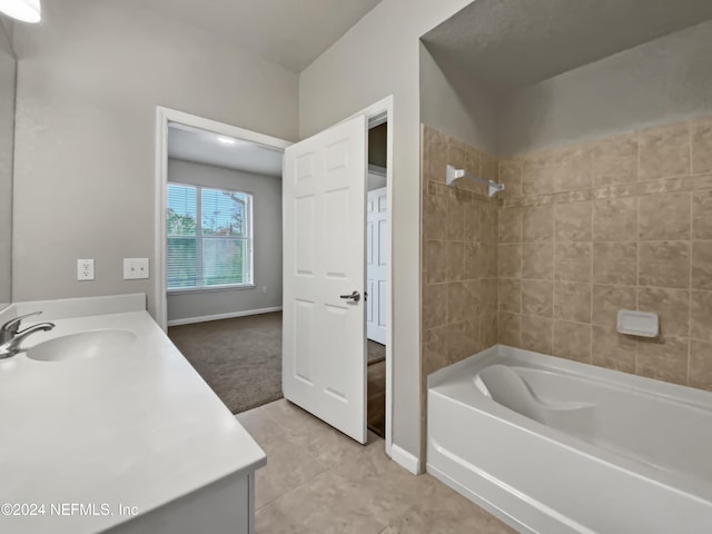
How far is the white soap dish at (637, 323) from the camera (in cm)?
167.1
